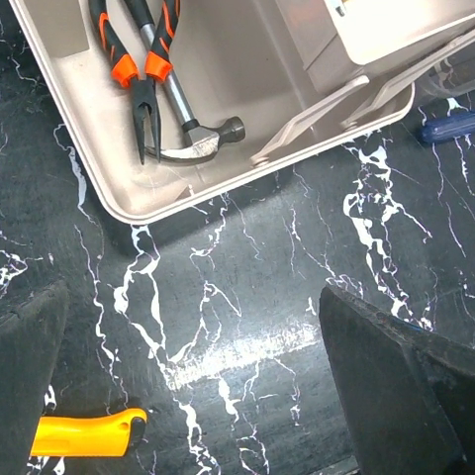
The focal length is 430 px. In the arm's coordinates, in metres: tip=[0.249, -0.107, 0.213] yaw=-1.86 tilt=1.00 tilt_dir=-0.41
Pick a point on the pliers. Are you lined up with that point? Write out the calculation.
Pliers: pixel (157, 64)
Where the gripper would land if lowered straight down: (151, 290)
Gap right in the picture ≈ 0.000 m
Gap up in the picture ≈ 0.171 m
Picture right, in the arm's axes = (cos(yaw), sin(yaw)) = (cos(-1.86), sin(-1.86)) = (-0.285, -0.958)
Picture up, in the arm's axes = (-sin(yaw), cos(yaw)) = (0.958, -0.285)
Move = gap right * picture right + gap up * picture up = 0.000 * (-0.285, -0.958) + 0.171 * (0.958, -0.285) = (0.164, -0.049) m
Goal = tip + move = (0.249, -0.107) + (0.164, -0.049) = (0.413, -0.156) m
Length of the move = sqrt(0.164^2 + (-0.049)^2) = 0.171 m
Lined up (within 0.02 m)? 0.171 >= 0.02, so no
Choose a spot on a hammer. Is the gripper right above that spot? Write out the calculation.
Hammer: pixel (204, 139)
Where the gripper would land if lowered straight down: (151, 290)
Gap right in the picture ≈ 0.039 m
Gap up in the picture ≈ 0.120 m
Picture right, in the arm's axes = (cos(yaw), sin(yaw)) = (cos(-1.86), sin(-1.86)) = (-0.285, -0.958)
Picture up, in the arm's axes = (-sin(yaw), cos(yaw)) = (0.958, -0.285)
Move = gap right * picture right + gap up * picture up = 0.039 * (-0.285, -0.958) + 0.120 * (0.958, -0.285) = (0.104, -0.072) m
Goal = tip + move = (0.249, -0.107) + (0.104, -0.072) = (0.353, -0.179) m
Length of the move = sqrt(0.104^2 + (-0.072)^2) = 0.126 m
Lined up (within 0.02 m)? 0.126 >= 0.02, so no
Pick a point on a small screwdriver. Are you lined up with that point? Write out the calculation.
Small screwdriver: pixel (442, 129)
Where the gripper would land if lowered straight down: (151, 290)
Gap right in the picture ≈ 0.261 m
Gap up in the picture ≈ 0.146 m
Picture right, in the arm's axes = (cos(yaw), sin(yaw)) = (cos(-1.86), sin(-1.86)) = (-0.285, -0.958)
Picture up, in the arm's axes = (-sin(yaw), cos(yaw)) = (0.958, -0.285)
Move = gap right * picture right + gap up * picture up = 0.261 * (-0.285, -0.958) + 0.146 * (0.958, -0.285) = (0.065, -0.292) m
Goal = tip + move = (0.249, -0.107) + (0.065, -0.292) = (0.314, -0.399) m
Length of the move = sqrt(0.065^2 + (-0.292)^2) = 0.299 m
Lined up (within 0.02 m)? 0.299 >= 0.02, so no
